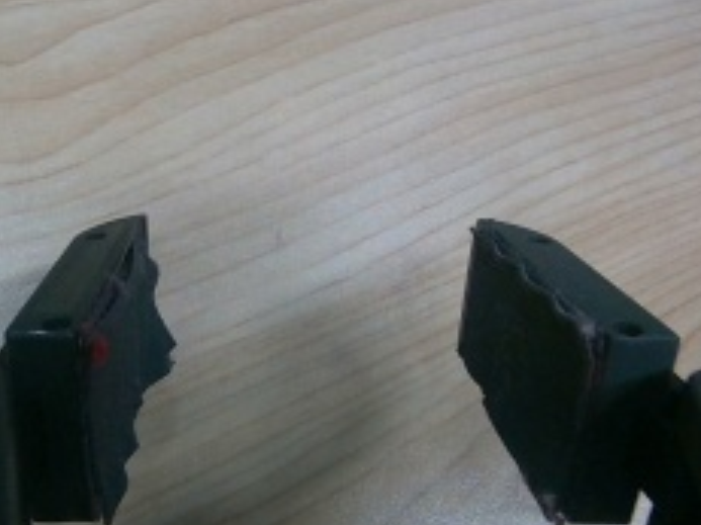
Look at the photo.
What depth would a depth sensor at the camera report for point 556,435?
Close to 8.1 centimetres.
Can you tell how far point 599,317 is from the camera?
7.6 centimetres, roughly.
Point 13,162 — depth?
About 11.6 centimetres from the camera.
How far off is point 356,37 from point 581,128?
About 5.9 centimetres, straight-line.
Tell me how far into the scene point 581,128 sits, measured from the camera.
It's 16.9 centimetres away.
